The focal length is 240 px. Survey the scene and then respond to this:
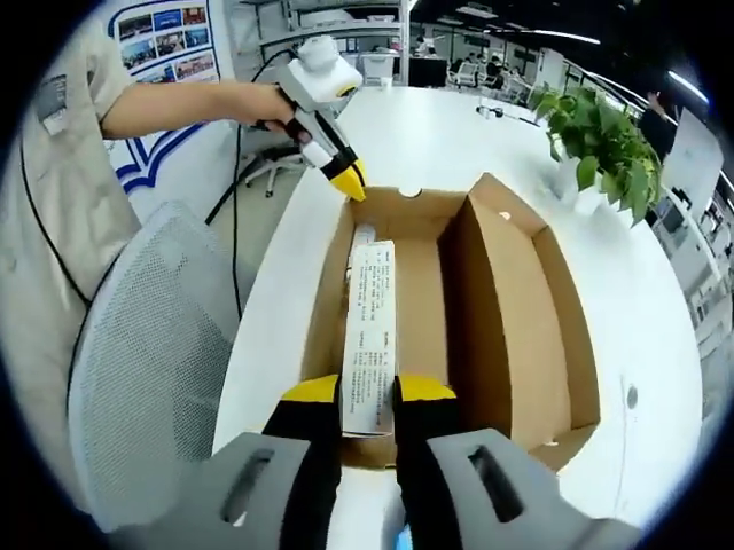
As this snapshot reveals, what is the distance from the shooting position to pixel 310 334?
17.3 centimetres

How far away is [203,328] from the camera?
24.5 centimetres

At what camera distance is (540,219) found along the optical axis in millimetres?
291

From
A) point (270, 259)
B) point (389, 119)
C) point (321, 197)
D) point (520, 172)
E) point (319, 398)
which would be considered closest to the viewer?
point (319, 398)

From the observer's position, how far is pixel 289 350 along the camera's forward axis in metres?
0.256

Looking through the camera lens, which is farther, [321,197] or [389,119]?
[389,119]

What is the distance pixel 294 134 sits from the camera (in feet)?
0.722

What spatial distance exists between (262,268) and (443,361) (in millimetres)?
272

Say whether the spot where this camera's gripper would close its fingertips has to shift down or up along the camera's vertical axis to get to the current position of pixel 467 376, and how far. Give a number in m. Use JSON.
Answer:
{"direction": "down", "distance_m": 0.049}

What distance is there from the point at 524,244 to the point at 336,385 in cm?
31.6

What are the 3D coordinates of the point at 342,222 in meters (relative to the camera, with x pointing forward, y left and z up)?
(0.266, 0.029, 0.054)

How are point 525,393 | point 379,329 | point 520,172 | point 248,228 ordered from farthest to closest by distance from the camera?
point 248,228
point 520,172
point 525,393
point 379,329

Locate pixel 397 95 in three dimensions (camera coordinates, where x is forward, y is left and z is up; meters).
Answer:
(0.972, -0.145, 0.877)

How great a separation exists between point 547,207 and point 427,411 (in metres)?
0.527

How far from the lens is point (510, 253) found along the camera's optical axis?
0.817ft

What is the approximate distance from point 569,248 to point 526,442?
1.234 feet

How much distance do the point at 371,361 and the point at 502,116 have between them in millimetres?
1226

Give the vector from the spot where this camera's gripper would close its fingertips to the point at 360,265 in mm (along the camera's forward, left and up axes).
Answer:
(21, 16, 59)

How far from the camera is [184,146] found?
3.568 ft

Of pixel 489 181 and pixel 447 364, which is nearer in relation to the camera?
pixel 447 364

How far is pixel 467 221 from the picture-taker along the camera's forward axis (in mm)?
269

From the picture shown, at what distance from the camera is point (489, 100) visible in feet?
3.353

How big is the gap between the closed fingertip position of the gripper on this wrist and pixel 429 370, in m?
0.131

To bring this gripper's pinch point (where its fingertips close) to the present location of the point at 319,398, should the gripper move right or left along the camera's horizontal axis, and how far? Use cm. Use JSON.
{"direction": "left", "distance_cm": 3.2}

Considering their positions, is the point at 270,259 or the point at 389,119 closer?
the point at 270,259

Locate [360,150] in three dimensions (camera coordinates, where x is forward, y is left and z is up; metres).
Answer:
(0.543, 0.019, 0.296)

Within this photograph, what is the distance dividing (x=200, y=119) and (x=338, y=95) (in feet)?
0.554
